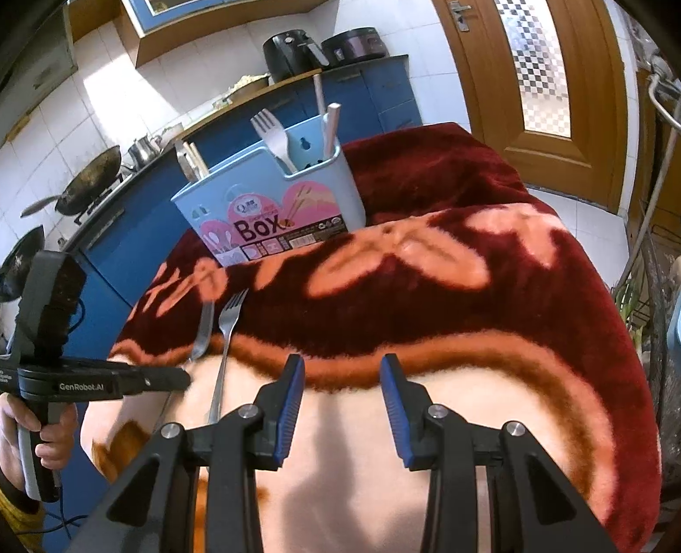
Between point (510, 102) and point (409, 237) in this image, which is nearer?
point (409, 237)

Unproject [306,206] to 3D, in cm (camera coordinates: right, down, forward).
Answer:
(-3.2, -6.6, 24.3)

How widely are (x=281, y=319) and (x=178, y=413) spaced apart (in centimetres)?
12.1

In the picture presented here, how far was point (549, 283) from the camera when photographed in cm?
13.4

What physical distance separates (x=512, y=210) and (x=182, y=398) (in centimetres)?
32.2

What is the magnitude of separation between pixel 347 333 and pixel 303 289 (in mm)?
65

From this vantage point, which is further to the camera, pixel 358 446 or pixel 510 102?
pixel 510 102

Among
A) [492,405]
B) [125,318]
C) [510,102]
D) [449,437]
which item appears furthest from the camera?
[510,102]

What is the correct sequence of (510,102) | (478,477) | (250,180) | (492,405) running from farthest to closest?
(510,102), (250,180), (492,405), (478,477)

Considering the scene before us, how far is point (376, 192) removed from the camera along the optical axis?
0.985 ft

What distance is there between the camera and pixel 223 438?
0.061 m

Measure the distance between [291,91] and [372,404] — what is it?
97.6 centimetres

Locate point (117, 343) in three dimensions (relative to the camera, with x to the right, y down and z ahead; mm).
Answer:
(-348, 98, 299)

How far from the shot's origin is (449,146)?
31.5 centimetres

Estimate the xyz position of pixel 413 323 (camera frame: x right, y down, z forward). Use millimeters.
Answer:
(44, 28, 156)

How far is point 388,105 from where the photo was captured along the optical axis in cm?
109.7

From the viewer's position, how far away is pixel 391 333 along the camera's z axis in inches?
6.18

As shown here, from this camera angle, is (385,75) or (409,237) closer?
(409,237)

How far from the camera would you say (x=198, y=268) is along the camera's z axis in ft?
1.231

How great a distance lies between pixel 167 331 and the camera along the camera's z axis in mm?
257

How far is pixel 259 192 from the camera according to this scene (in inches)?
9.18

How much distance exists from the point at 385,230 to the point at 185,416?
0.759ft

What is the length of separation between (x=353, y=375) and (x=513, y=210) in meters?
0.186
